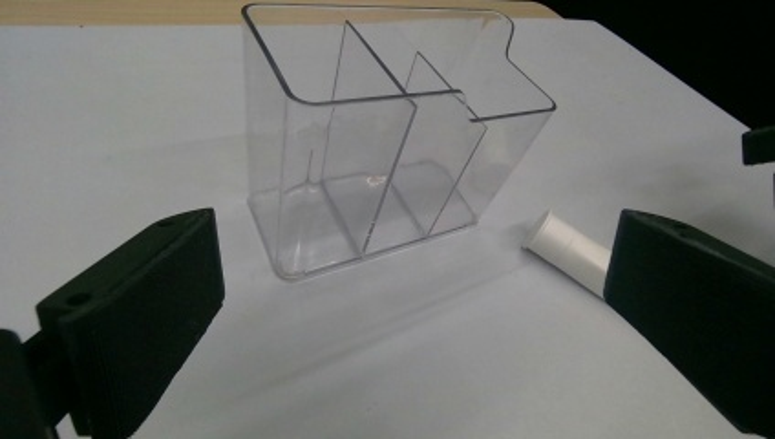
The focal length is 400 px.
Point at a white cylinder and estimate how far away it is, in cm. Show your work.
Position in the image: (569, 249)
Edges: (561, 270), (584, 237)
Span in pixels = sqrt((584 - 561)^2 + (270 - 237)^2) = 40 px
Physical span ≈ 2.3 cm
Distance from the camera = focal length * physical span / span in pixels = 400 * 2.3 / 40 = 23.0 cm
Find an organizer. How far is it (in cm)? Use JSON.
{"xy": [384, 138], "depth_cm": 13.9}
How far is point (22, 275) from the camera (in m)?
0.161
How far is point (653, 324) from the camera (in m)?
0.080
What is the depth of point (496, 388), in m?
0.181
